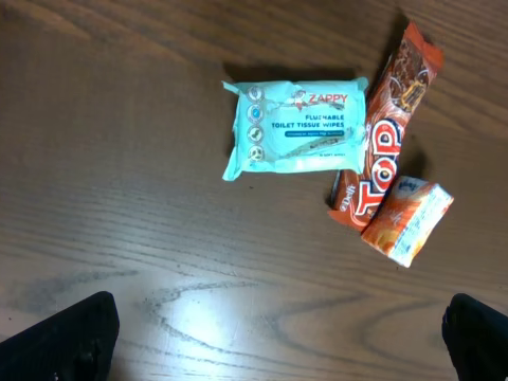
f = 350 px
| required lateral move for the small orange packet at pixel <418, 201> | right |
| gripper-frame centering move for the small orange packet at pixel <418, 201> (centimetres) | right: 11.6, down: 6.1 |
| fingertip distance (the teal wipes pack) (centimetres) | 20.2 |
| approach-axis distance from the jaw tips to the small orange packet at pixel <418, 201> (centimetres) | 18.2 |
